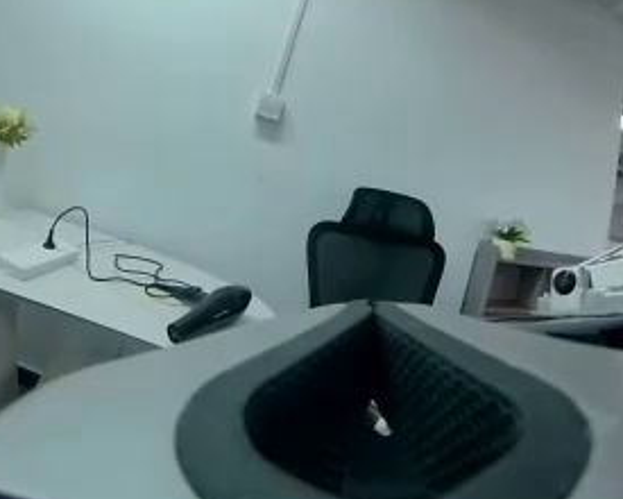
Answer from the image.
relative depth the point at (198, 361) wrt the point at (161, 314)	-29.0 inches
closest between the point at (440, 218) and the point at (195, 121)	the point at (195, 121)
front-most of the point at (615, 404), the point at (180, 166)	the point at (615, 404)
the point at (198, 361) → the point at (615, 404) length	3.5 inches
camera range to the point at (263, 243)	50.9 inches
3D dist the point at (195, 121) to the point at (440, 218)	41.1 inches
